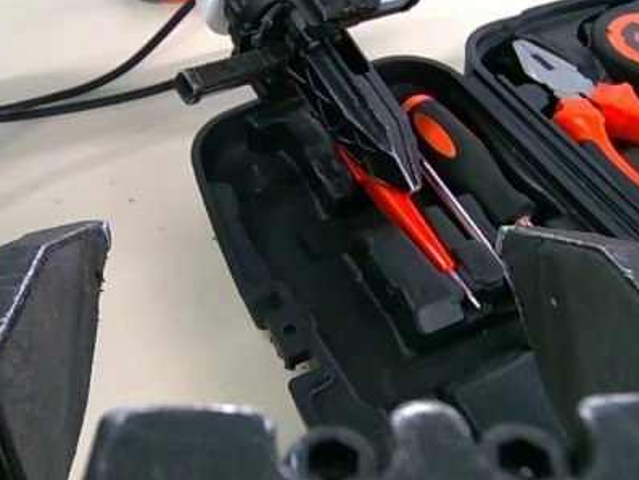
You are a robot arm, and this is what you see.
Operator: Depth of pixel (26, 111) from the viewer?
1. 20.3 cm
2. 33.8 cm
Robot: 2
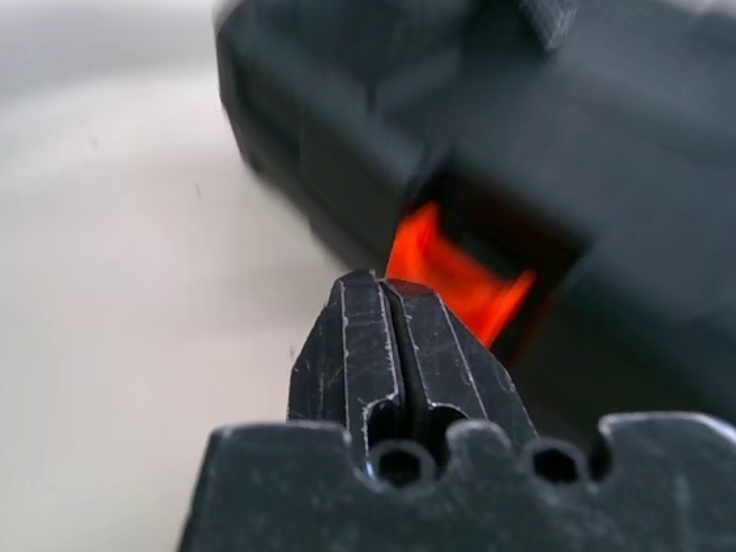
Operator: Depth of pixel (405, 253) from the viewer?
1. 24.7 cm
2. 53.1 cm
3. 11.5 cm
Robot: 3
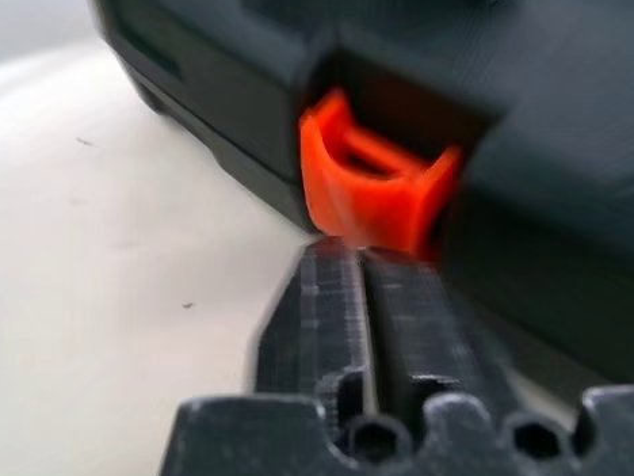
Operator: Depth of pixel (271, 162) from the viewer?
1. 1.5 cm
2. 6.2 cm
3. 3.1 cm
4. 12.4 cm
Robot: 4
